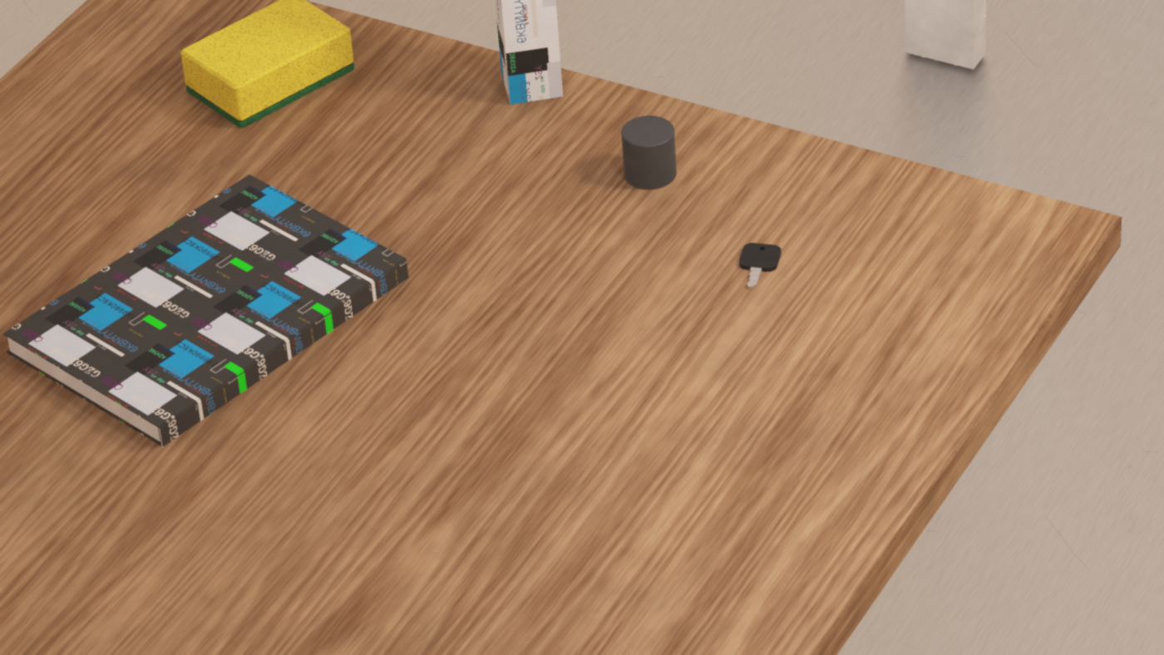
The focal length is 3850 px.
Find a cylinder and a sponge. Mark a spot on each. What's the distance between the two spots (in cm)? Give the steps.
Cylinder: at (648, 152), depth ≈ 279.4 cm
Sponge: at (267, 61), depth ≈ 290.5 cm
Offset across the image ≈ 29.5 cm
Depth offset = 290.5 − 279.4 = 11.1 cm
Total distance = √(offset across the image² + depth offset²) = √(29.5² + 11.1²) = 31.5 cm
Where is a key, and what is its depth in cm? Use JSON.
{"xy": [759, 260], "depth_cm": 273.6}
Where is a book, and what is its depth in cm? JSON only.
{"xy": [205, 308], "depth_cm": 270.7}
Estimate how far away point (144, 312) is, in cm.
270.8
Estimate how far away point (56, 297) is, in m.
2.755
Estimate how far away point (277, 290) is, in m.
2.719
